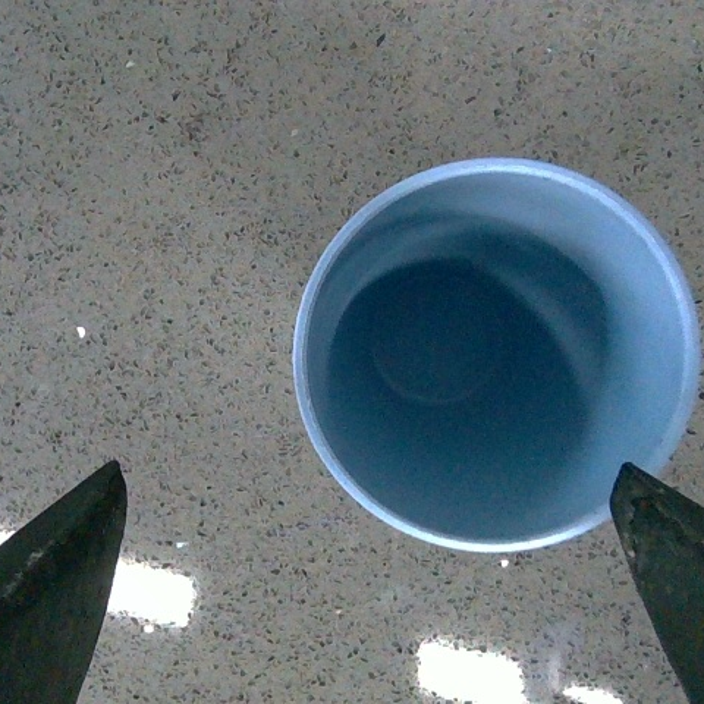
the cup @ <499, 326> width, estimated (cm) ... 7.7
